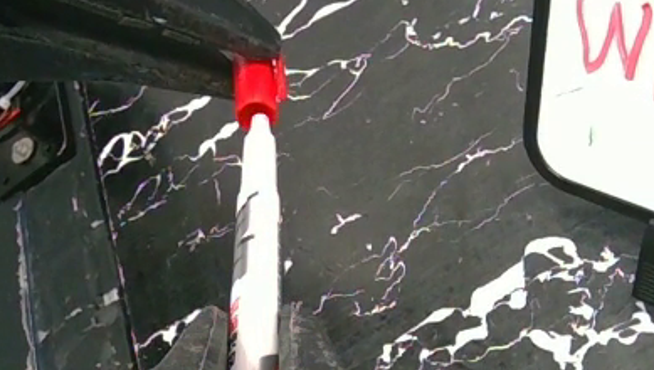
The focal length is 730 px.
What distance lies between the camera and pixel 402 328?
1.020ft

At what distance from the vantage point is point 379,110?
0.367 m

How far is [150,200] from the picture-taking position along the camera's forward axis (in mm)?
416

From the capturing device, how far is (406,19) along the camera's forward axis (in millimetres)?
385

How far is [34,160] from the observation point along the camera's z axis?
478mm

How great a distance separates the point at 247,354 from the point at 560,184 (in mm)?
187

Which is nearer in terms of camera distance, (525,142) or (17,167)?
(525,142)

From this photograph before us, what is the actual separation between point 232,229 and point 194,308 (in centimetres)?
4.5

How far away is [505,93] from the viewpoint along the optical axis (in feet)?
1.110

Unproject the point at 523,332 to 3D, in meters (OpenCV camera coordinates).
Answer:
(0.077, 0.058, 0.287)

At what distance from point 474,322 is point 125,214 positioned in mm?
220

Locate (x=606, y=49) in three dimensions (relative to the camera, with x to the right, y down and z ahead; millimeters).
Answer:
(91, -44, 246)

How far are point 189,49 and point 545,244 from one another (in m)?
0.174

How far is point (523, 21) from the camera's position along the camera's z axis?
0.351 meters

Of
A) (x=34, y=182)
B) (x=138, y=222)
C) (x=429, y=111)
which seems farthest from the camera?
(x=34, y=182)

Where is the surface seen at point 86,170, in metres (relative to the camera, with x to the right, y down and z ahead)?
(-0.153, -0.009, 0.457)

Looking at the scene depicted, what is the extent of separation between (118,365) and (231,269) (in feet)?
0.266

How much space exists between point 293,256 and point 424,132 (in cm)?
8.6

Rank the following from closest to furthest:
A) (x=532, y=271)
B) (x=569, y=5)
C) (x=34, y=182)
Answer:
(x=569, y=5)
(x=532, y=271)
(x=34, y=182)

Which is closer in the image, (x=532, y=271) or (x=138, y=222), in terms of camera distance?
(x=532, y=271)

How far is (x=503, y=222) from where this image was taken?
311mm

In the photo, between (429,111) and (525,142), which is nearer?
(525,142)

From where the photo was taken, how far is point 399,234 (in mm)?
332
